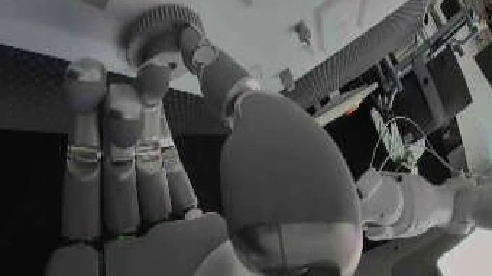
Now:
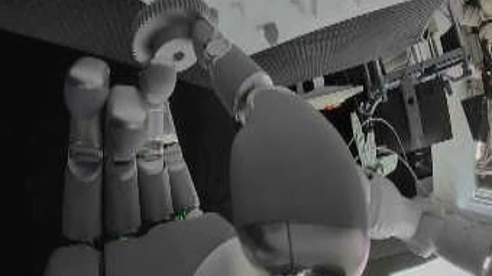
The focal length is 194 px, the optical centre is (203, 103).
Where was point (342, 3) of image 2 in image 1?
[346, 32]
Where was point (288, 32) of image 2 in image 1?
[301, 71]
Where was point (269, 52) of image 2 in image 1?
[286, 91]
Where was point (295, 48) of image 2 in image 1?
[309, 79]
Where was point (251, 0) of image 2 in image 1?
[265, 60]
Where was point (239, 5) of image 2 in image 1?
[256, 67]
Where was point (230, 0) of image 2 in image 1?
[248, 66]
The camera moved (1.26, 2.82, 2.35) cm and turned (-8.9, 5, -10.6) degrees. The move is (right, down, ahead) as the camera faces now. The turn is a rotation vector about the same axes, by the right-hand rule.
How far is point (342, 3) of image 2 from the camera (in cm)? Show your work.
Match in image 1: (346, 32)
Lens distortion: too large to triangulate
Estimated depth ≈ 21.0 cm
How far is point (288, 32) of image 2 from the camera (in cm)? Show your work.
Match in image 1: (301, 71)
Lens distortion: too large to triangulate
Estimated depth ≈ 28.6 cm
